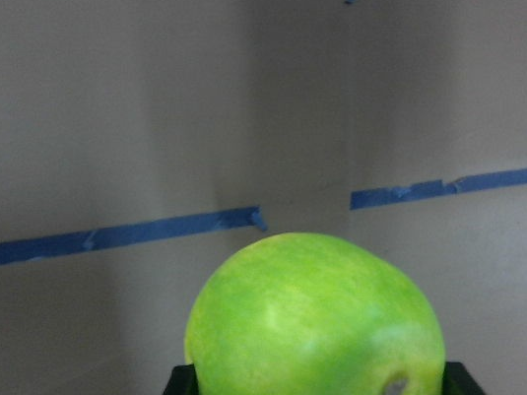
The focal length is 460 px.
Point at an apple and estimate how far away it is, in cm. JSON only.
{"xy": [311, 343], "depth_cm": 13.1}
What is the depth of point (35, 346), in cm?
21.4
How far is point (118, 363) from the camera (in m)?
0.228
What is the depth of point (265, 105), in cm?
22.2
